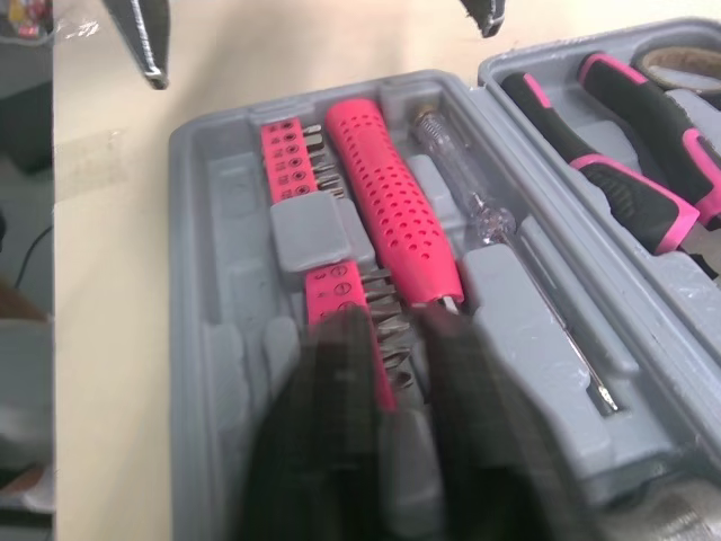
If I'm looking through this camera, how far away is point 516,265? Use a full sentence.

Along the camera's viewing axis, point 516,265 is 0.132 metres out.

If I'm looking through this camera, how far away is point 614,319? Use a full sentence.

Along the camera's viewing axis, point 614,319 is 0.120 metres out.

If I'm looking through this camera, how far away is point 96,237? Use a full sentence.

Along the camera's viewing axis, point 96,237 is 0.174 metres out.

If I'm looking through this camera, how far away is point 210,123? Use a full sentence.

Along the camera's viewing axis, point 210,123 is 0.177 metres out.

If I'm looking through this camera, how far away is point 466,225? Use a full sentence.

Along the camera's viewing axis, point 466,225 is 0.152 metres out.

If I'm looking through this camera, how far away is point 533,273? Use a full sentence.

Along the camera's viewing axis, point 533,273 is 0.137 metres out.

